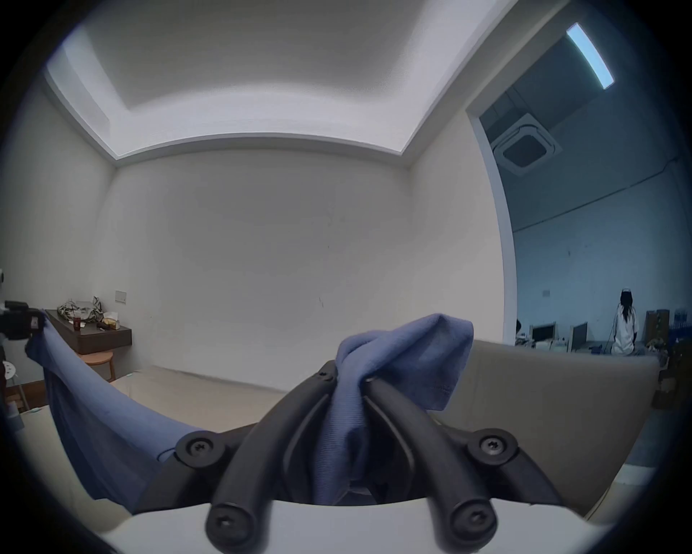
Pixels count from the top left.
1. camera to pixel column 180, row 280 distance pls
Answer in m. A rough figure will do.
1.2 meters
2. Find the distance between pixel column 466, row 262 and the camera. Answer in m. A rough figure will do.
1.0 meters
3. How do pixel column 501, row 148 and pixel column 238, row 120 compare, which is closer to the camera?
pixel column 238, row 120
4. how far away is pixel column 331, row 182 from the camera in this shot
Answer in m. A rough figure will do.
1.5 meters
5. Is the distance from the camera to pixel column 339, row 135 smaller than the distance from the camera to pixel column 230, row 385? (Y/N)
N
6. How far from pixel column 230, row 385 is pixel column 339, row 135 in m? A rough figure will do.
2.1 meters
